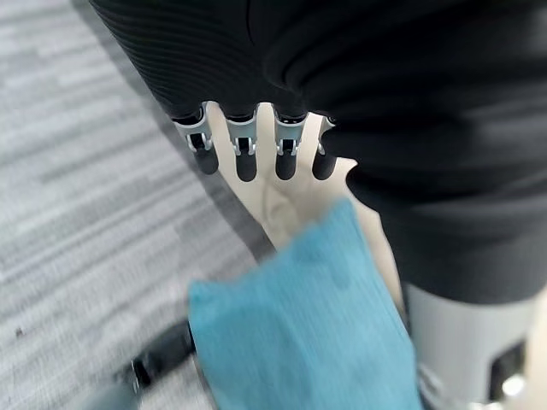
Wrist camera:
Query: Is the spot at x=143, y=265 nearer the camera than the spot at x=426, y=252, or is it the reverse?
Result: the spot at x=426, y=252
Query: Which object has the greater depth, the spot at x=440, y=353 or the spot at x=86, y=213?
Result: the spot at x=86, y=213
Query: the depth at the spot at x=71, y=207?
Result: approx. 61.6 cm
